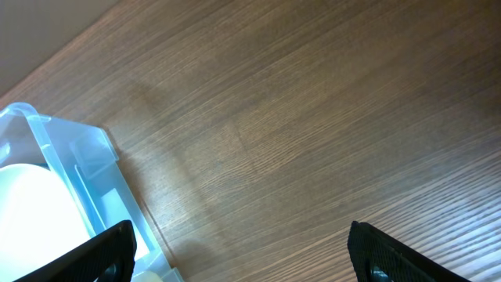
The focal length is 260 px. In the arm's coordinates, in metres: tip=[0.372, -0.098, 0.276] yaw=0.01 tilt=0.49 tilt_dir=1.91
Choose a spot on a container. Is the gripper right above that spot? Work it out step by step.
Container: pixel (66, 146)
Where the gripper would land: (281, 171)
Gap right in the picture ≈ -0.281 m
Gap up in the picture ≈ 0.035 m
Picture right, in the arm's axes = (cos(yaw), sin(yaw)) = (cos(0.01), sin(0.01)) = (1.000, 0.010)
Picture up, in the arm's axes = (-sin(yaw), cos(yaw)) = (-0.010, 1.000)
Move = gap right * picture right + gap up * picture up = -0.281 * (1.000, 0.010) + 0.035 * (-0.010, 1.000) = (-0.281, 0.032) m
New position = tip + move = (0.372, -0.098) + (-0.281, 0.032) = (0.091, -0.066) m
Length of the move = sqrt((-0.281)^2 + 0.032^2) = 0.283 m
Lined up (within 0.02 m)? 0.283 >= 0.02, so no
